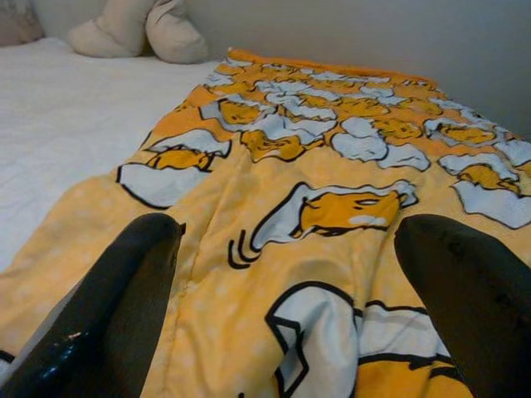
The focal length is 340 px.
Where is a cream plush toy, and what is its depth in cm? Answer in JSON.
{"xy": [114, 35], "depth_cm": 116.3}
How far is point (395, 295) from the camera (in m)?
0.31
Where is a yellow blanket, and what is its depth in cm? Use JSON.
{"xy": [292, 165], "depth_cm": 52.4}
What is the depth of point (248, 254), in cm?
34.4
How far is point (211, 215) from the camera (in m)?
0.36
